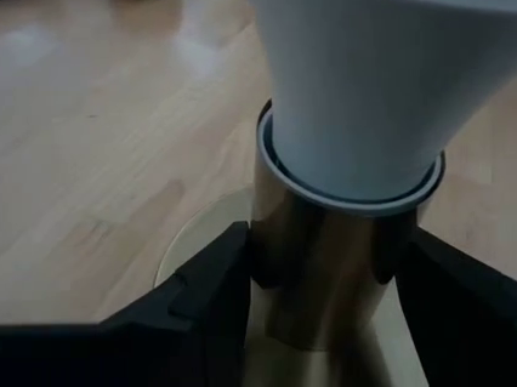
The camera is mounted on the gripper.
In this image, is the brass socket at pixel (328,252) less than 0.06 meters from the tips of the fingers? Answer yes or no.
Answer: Yes
